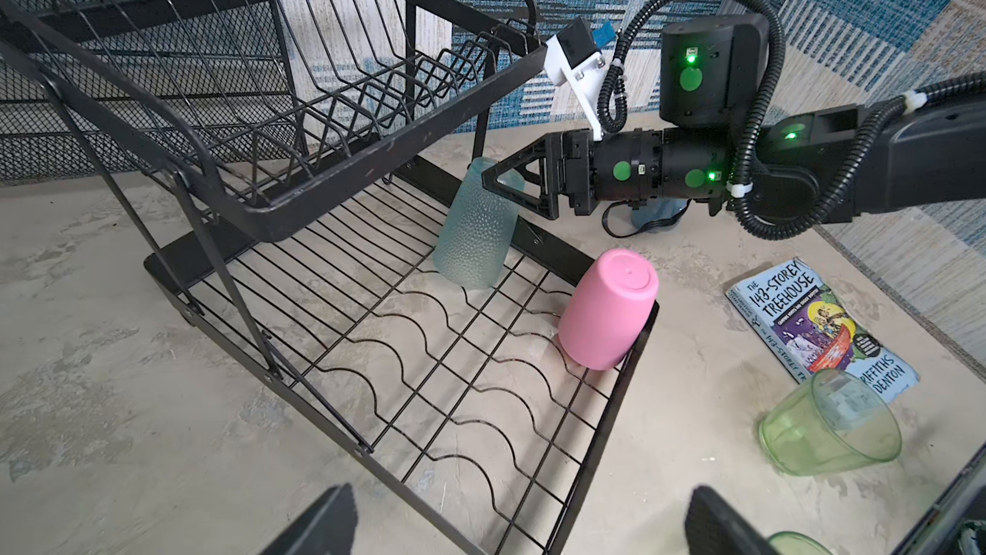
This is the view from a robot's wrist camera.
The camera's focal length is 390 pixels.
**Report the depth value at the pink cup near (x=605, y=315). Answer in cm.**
about 36.1 cm

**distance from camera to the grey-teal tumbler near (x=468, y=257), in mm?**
about 431 mm

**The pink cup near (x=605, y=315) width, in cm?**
about 7.0 cm

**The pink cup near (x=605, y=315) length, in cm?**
about 12.0 cm

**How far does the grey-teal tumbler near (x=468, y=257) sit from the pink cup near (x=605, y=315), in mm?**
about 162 mm

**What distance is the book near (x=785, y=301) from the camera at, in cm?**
about 52.5 cm

